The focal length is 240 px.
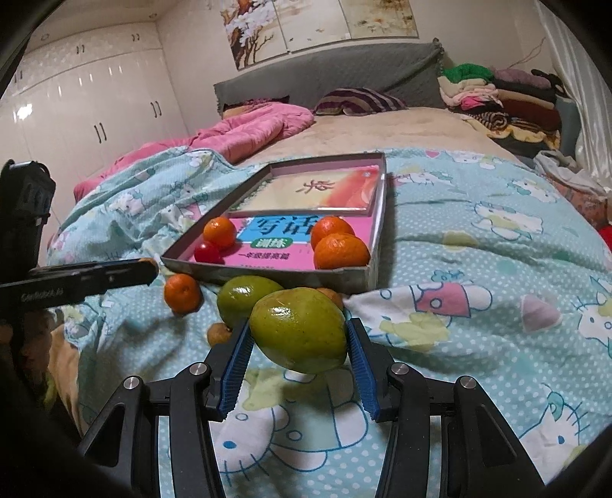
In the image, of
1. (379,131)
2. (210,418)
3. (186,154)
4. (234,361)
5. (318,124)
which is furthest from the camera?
(318,124)

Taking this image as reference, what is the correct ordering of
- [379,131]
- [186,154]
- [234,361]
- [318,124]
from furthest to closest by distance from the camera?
[318,124] > [379,131] > [186,154] > [234,361]

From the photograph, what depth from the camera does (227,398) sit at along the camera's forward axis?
0.228 ft

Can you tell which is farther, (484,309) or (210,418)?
(484,309)

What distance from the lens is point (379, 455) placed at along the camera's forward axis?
85 mm

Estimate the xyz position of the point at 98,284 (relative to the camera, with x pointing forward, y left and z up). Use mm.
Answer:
(117, 140, -15)

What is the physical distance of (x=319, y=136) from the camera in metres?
0.763

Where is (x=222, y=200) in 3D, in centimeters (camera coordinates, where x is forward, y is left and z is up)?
(33.2, 11.9, 9.3)

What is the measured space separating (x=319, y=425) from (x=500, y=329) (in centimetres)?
12.5

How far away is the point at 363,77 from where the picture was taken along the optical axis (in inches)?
56.39

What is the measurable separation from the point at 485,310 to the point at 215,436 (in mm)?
184

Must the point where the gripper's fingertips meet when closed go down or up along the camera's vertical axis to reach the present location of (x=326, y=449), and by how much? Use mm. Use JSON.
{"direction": "down", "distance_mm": 63}

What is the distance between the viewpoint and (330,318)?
101mm

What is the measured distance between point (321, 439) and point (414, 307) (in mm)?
96

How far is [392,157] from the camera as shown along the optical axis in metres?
0.407

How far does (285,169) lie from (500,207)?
374mm

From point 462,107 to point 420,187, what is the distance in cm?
141.2

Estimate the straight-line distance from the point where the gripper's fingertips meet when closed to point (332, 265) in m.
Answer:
0.050

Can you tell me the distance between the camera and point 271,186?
38.2 cm

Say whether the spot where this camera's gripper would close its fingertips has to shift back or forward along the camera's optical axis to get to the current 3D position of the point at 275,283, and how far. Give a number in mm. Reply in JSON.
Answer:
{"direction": "forward", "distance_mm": 40}

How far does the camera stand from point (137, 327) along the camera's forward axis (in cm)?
19.0

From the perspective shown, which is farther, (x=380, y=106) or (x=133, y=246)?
(x=380, y=106)

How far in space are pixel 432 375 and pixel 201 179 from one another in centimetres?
60.6

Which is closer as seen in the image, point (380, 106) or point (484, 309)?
point (484, 309)

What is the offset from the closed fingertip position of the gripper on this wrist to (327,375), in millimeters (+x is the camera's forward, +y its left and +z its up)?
(4, -15, -33)

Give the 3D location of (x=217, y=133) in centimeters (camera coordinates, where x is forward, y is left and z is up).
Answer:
(104.4, 44.2, 67.6)

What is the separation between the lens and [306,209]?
0.285 metres
